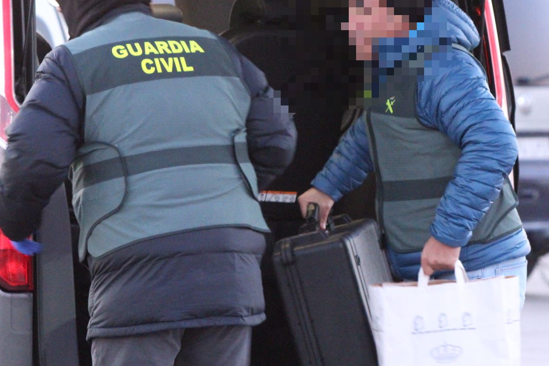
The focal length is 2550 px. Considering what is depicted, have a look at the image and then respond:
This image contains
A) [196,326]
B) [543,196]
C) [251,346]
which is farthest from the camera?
[543,196]

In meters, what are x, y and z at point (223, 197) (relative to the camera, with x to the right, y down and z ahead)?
(-0.12, 0.04, 6.05)

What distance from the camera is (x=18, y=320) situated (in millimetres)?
6314

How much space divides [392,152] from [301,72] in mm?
1765

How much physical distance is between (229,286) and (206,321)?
113 millimetres

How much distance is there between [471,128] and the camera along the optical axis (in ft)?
21.0

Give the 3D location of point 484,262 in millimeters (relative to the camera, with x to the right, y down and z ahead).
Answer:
(553, 209, 6715)

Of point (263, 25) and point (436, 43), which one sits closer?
point (436, 43)

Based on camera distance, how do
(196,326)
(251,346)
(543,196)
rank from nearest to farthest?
(196,326) → (251,346) → (543,196)

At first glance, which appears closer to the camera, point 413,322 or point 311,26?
point 413,322

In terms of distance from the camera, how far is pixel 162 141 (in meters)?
5.93

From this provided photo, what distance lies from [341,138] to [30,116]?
7.36 feet

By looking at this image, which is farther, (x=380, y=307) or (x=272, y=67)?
(x=272, y=67)

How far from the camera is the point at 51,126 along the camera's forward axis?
18.9 ft

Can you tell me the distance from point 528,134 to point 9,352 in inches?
532

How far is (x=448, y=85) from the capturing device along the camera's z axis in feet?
21.3

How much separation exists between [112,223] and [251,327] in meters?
0.72

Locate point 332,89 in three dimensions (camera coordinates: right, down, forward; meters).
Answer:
(0.19, -0.31, 8.39)

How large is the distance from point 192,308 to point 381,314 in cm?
65

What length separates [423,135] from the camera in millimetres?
6649

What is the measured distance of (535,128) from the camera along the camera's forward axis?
19.5m

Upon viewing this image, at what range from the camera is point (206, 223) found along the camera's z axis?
5.97 metres

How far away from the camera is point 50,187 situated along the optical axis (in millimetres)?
5854
